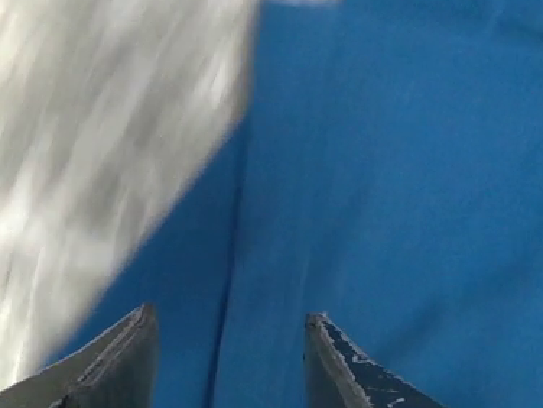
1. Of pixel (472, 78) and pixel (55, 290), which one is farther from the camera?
pixel (472, 78)
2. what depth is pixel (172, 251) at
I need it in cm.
About 17.6cm.
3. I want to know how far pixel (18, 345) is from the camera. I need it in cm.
I'd estimate 16.4cm.
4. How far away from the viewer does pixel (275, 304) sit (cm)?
I'd estimate 18.5cm.
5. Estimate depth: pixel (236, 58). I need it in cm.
Estimated at 18.1cm.
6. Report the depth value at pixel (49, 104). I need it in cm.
16.2cm.
